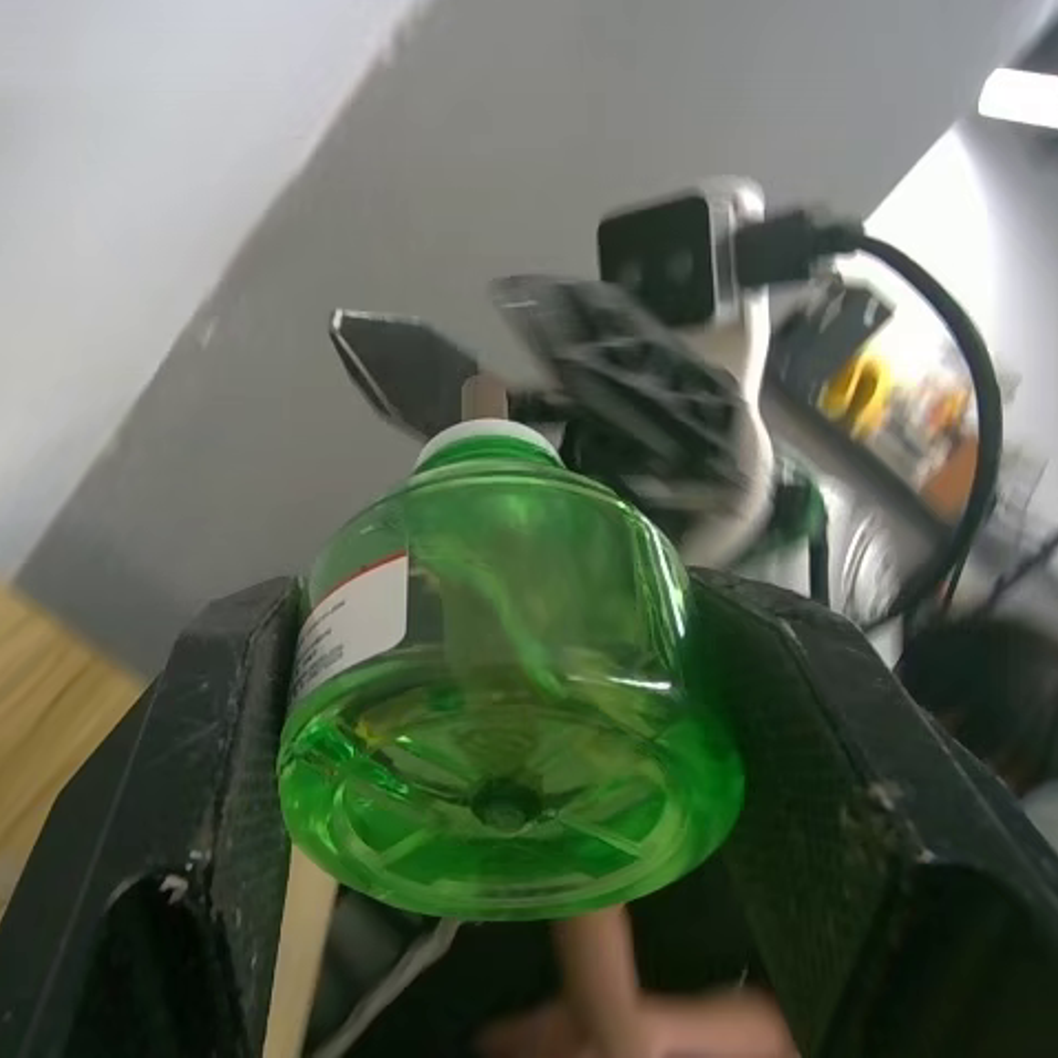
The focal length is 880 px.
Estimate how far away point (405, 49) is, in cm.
67.8
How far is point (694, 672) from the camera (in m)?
0.08
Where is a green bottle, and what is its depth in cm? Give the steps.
Pixel: (502, 749)
Endpoints: (284, 736), (689, 620)
Span in the image = √((689 − 284)² + (736 − 620)²) = 421 px
Physical span ≈ 4.0 cm
Depth = focal length × physical span ÷ span in the image = 880 × 4.0 ÷ 421 = 8.4 cm
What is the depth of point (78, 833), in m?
0.06
